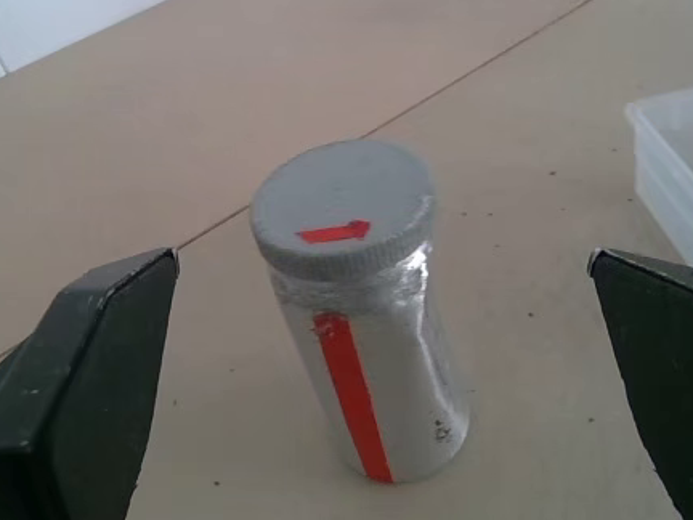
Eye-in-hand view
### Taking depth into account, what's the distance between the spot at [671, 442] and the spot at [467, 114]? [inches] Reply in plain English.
From the spot at [671, 442] to the spot at [467, 114] it is 12.7 inches.

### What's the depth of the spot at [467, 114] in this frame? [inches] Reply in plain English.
By my estimate, the spot at [467, 114] is 15.1 inches from the camera.

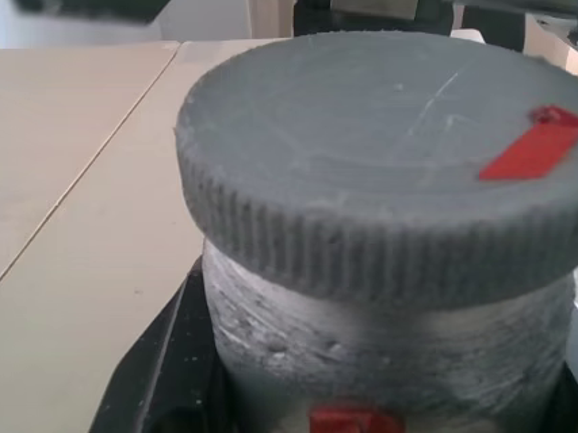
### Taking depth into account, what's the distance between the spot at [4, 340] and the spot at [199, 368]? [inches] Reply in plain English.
From the spot at [4, 340] to the spot at [199, 368] it is 11.6 inches.

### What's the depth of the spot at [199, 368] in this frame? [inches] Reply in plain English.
By my estimate, the spot at [199, 368] is 2.5 inches from the camera.

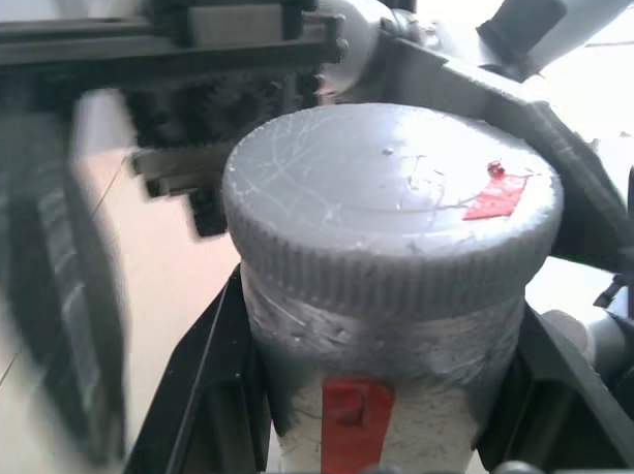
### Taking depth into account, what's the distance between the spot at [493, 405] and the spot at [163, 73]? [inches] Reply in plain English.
From the spot at [493, 405] to the spot at [163, 73] it is 3.7 inches.

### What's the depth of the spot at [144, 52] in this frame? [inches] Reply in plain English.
By my estimate, the spot at [144, 52] is 3.3 inches from the camera.

